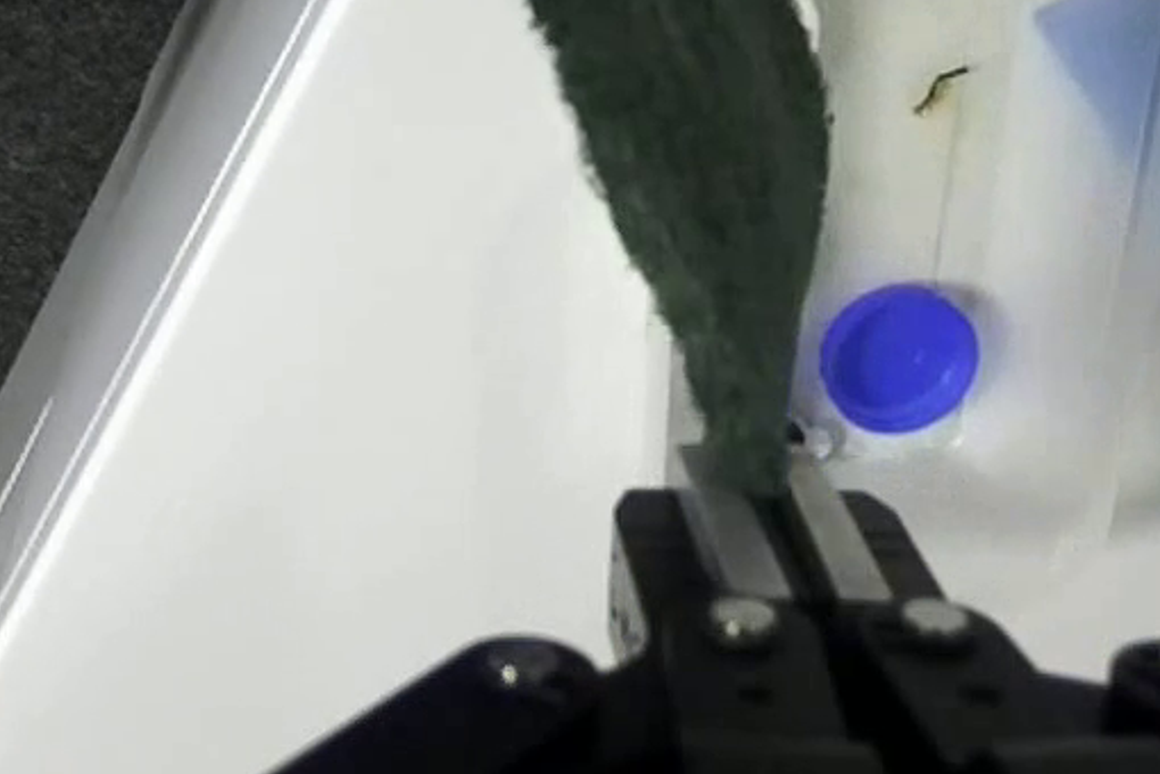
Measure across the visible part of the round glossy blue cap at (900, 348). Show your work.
Physical span ≈ 4.0 cm
Endpoints: (900, 283), (900, 433)
Span in the image = 433 − 283 = 150 px
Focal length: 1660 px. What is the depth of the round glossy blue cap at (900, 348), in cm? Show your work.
Distance = focal length × physical span / span in the image = 1660 × 4.0 / 150 = 44.3 cm
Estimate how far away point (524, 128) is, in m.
0.400
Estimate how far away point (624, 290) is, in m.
0.422
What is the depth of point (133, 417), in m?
0.422
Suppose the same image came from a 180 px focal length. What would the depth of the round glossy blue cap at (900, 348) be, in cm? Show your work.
Distance = focal length × physical span / span in the image = 180 × 4.0 / 150 = 4.8 cm
